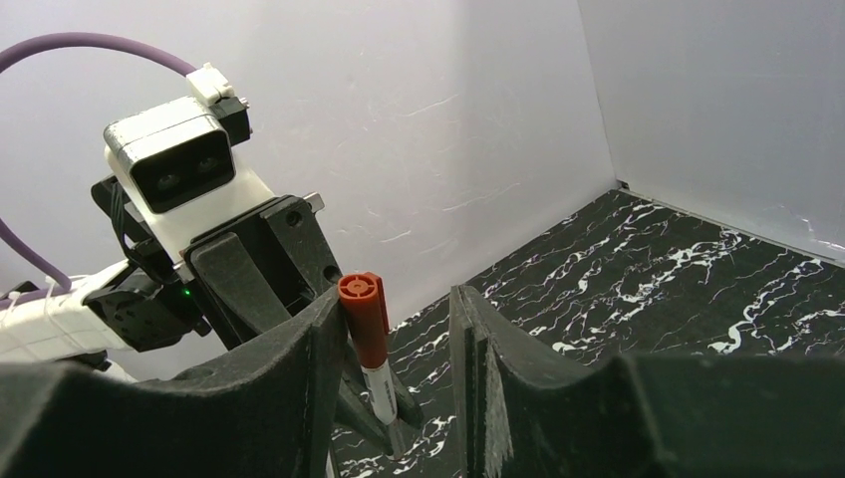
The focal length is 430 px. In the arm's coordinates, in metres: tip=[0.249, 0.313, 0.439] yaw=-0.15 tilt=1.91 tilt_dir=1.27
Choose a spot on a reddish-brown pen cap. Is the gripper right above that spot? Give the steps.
Reddish-brown pen cap: at (359, 286)
Going straight down, the gripper lands: below the picture
Offset right in the picture ≈ -0.006 m
Offset up in the picture ≈ -0.014 m (measured in the arm's xy plane; from this camera angle, the point appears above the landing spot)
Picture right, in the arm's axes = (cos(yaw), sin(yaw)) = (cos(-0.15), sin(-0.15)) = (0.989, -0.149)
Picture up, in the arm's axes = (-sin(yaw), cos(yaw)) = (0.149, 0.989)
Move = offset right * picture right + offset up * picture up = -0.006 * (0.989, -0.149) + (-0.014) * (0.149, 0.989) = (-0.008, -0.013) m
Goal = tip + move = (0.249, 0.313) + (-0.008, -0.013) = (0.241, 0.300) m
Distance to move = sqrt((-0.008)^2 + (-0.013)^2) = 0.015 m
Lined up (within 0.02 m)? 0.015 < 0.02, so yes
